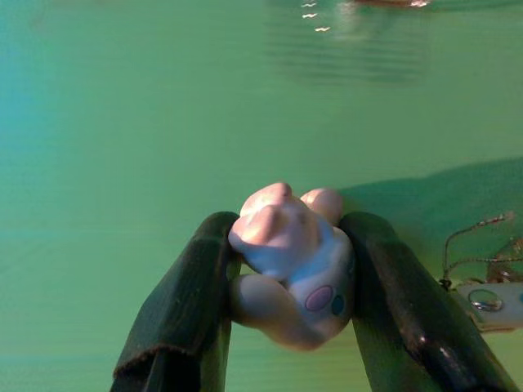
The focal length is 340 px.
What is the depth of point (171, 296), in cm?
6.4
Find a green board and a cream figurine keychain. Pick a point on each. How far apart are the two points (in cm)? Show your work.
Green board: at (149, 113), depth ~ 10.3 cm
Cream figurine keychain: at (298, 298), depth ~ 7.6 cm
Difference across the image ~ 6.5 cm
Depth difference = 10.3 - 7.6 = 2.7 cm
Straight-line distance = sqrt(difference across the image**2 + depth difference**2) = sqrt(6.5**2 + 2.7**2) = 7.0 cm
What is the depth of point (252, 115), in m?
0.104
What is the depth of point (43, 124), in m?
0.104
